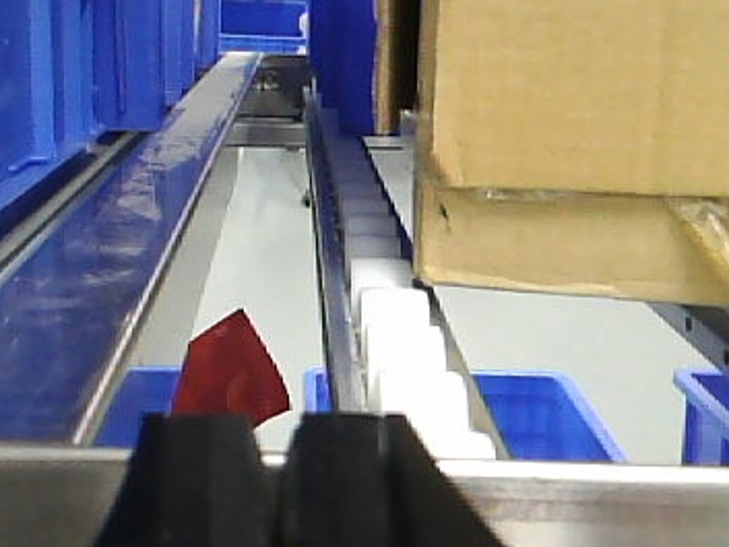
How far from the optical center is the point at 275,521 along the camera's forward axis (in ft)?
0.303

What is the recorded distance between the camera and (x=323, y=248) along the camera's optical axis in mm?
413

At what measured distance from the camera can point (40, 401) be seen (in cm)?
23.3

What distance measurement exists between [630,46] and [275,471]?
24.6 cm

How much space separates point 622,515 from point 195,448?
0.112 meters

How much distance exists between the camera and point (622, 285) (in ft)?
1.097

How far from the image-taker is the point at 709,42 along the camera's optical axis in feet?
1.032

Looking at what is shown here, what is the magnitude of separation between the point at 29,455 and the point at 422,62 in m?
0.191

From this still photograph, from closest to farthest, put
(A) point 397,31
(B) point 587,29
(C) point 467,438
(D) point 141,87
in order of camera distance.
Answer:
(C) point 467,438, (B) point 587,29, (A) point 397,31, (D) point 141,87

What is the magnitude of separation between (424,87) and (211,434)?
0.230 metres

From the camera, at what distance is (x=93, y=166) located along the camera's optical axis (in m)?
0.573

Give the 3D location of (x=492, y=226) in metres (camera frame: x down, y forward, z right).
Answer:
(-0.015, 0.332, 0.041)

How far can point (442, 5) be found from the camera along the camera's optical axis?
312 millimetres

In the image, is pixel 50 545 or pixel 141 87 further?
pixel 141 87

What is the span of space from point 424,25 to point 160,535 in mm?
257

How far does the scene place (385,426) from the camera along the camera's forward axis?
4.30 inches

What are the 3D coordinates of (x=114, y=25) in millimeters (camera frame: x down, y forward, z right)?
(-151, 605, -151)

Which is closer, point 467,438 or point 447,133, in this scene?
point 467,438

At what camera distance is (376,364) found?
0.933ft

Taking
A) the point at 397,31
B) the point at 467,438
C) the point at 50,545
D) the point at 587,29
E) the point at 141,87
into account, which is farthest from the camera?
the point at 141,87

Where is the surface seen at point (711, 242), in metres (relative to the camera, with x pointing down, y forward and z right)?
(-0.010, 0.328, 0.106)

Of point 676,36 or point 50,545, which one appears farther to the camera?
point 676,36
